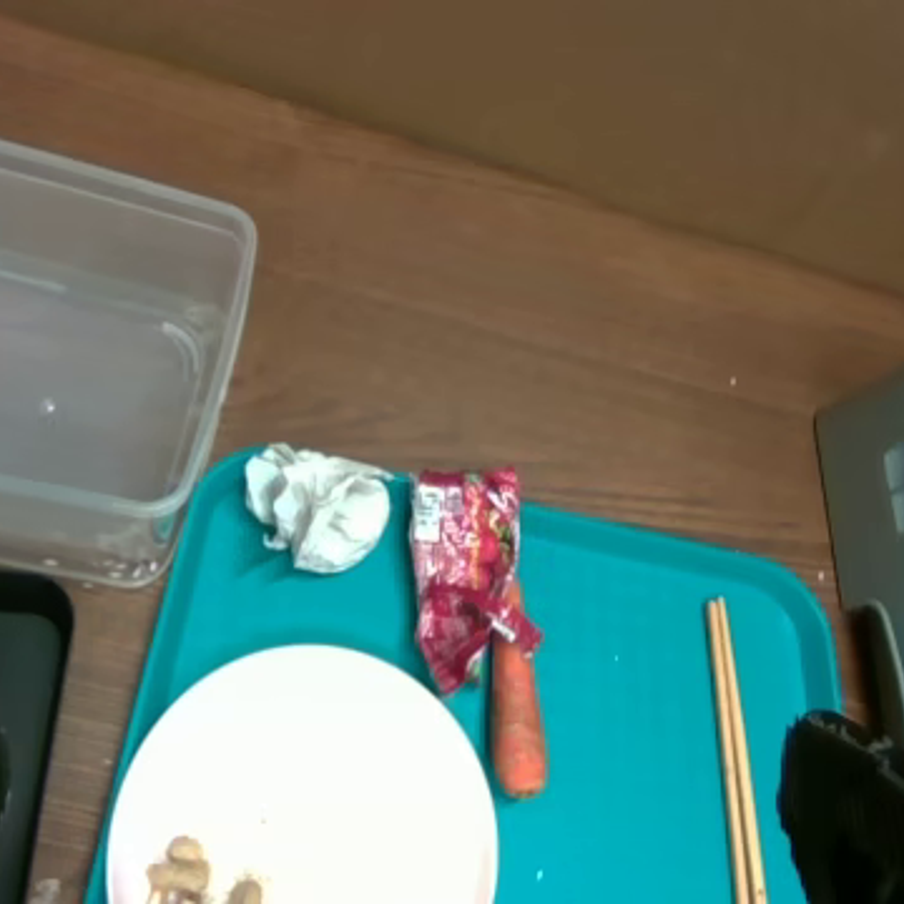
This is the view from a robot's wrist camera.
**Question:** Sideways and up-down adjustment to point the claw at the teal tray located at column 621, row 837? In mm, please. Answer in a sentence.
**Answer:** Before approaching the teal tray, the arm must first move 124 mm right and 312 mm down.

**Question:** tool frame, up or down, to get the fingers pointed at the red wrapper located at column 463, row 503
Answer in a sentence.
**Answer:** In the end effector's frame, the vertical direction toward the red wrapper located at column 463, row 503 is down.

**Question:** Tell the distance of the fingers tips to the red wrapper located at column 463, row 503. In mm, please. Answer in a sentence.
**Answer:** The gap between the jaw tips and the red wrapper is about 383 mm.

